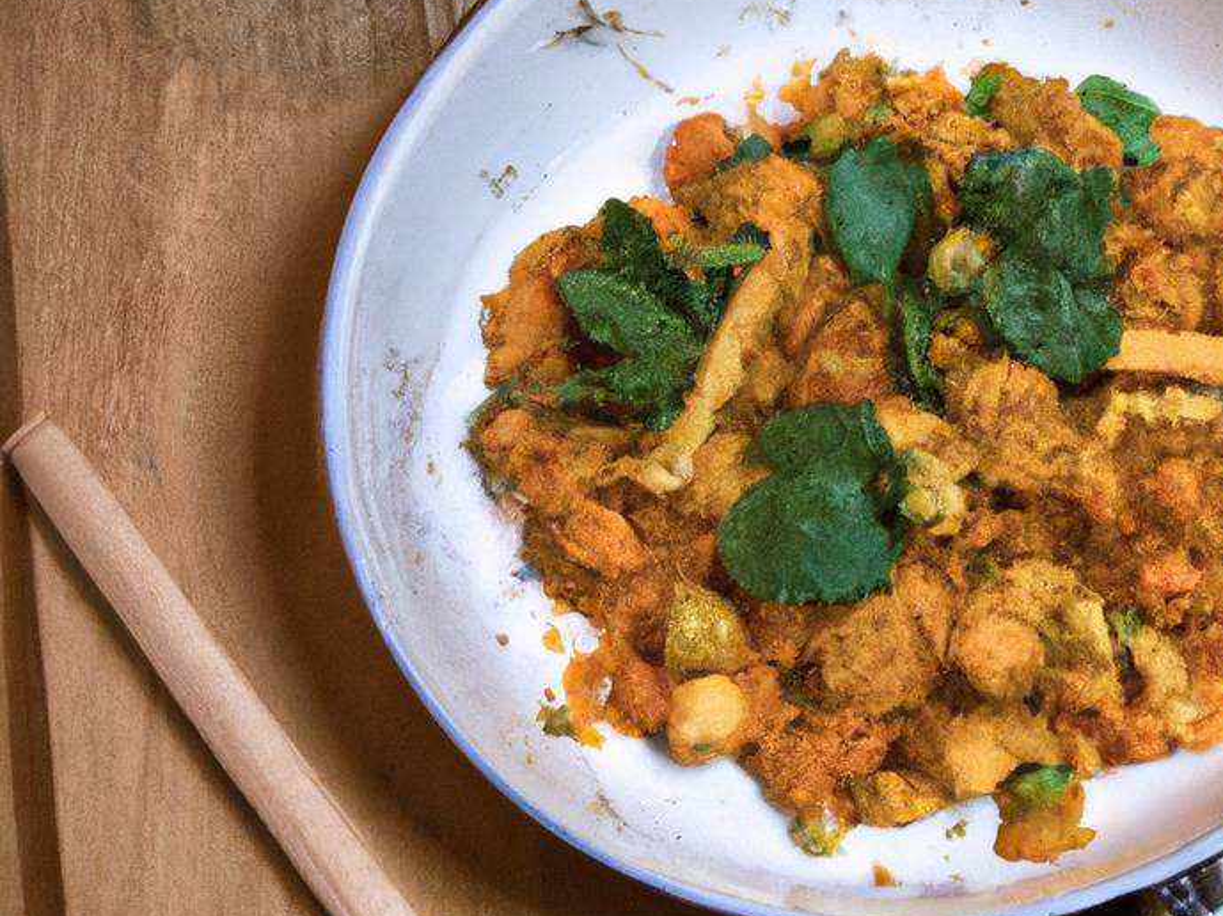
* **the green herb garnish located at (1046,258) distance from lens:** 549 millimeters
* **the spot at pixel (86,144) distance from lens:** 600 millimeters
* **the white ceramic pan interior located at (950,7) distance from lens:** 621 millimeters
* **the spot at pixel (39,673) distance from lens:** 577 millimeters
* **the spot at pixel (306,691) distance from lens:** 585 millimeters
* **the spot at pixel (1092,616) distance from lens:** 541 millimeters
